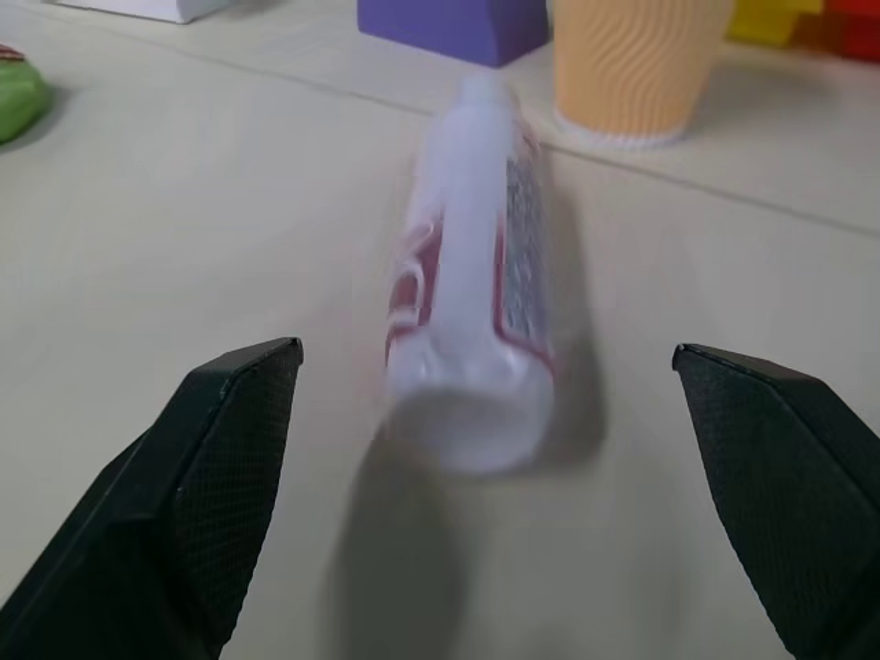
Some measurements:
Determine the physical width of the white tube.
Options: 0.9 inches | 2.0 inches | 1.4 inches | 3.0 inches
1.4 inches
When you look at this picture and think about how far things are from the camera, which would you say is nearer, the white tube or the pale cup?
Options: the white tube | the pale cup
the white tube
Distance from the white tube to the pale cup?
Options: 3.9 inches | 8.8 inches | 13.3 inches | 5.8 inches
5.8 inches
